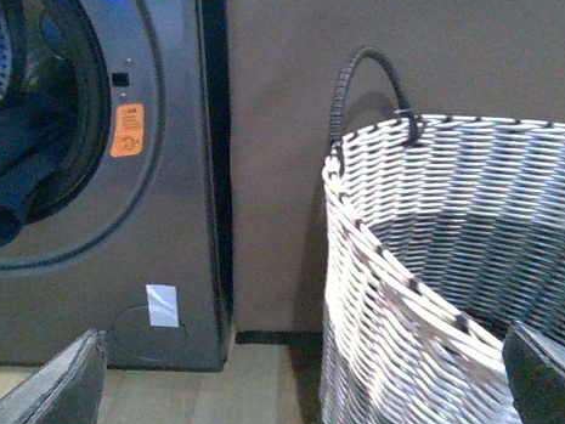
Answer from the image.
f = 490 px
pixel of the woven basket:
(472, 237)
